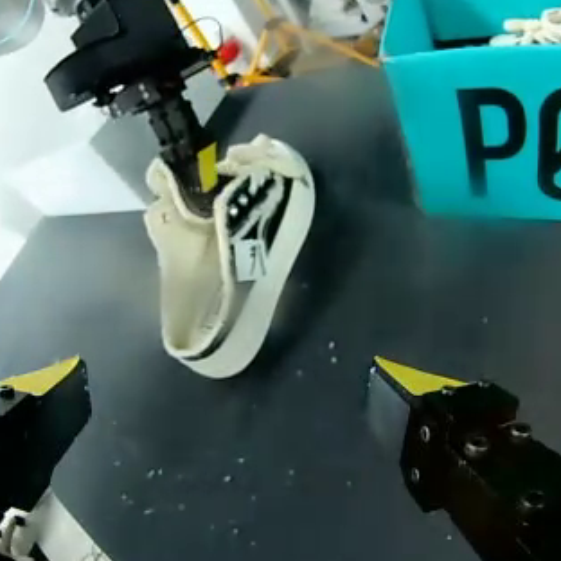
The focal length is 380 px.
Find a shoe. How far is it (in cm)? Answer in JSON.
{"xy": [225, 263], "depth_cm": 29.3}
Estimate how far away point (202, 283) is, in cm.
32.8
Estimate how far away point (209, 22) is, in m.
2.074
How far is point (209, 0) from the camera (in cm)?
200.1
